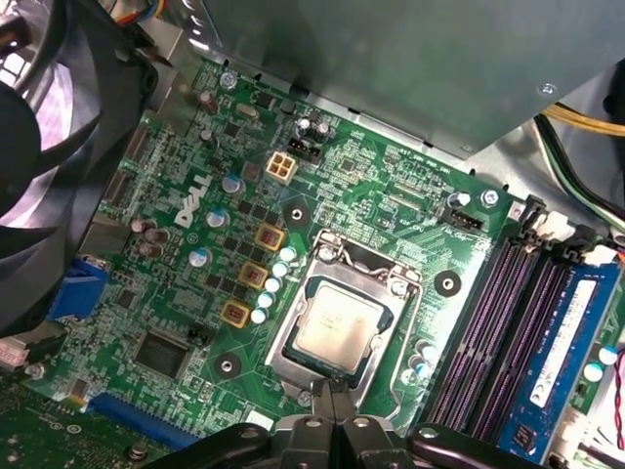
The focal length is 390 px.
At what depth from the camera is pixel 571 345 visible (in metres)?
0.15

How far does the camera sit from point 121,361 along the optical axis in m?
0.18

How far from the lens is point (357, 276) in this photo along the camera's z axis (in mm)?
172

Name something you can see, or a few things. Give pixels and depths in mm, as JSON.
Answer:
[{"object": "blue memory module", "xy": [564, 341], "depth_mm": 153}]

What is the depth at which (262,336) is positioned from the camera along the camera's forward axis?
175 mm

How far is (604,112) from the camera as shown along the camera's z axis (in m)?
0.19

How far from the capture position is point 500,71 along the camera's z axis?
114 millimetres

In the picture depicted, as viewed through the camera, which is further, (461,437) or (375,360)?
(375,360)

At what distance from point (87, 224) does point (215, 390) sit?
9.3 centimetres

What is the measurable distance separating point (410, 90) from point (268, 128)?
0.07m

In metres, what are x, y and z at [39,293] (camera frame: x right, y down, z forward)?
(-0.085, 0.017, 0.119)

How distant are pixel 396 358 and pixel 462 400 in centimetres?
3.4

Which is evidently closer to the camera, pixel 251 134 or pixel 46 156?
pixel 46 156

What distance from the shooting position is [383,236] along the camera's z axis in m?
0.18

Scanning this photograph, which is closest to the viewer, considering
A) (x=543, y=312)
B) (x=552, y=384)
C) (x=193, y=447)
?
(x=193, y=447)

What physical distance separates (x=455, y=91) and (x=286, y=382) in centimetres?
13.6

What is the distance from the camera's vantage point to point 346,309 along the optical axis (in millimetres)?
169

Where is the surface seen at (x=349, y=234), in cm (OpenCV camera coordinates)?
(1.7, -0.2, 17.8)
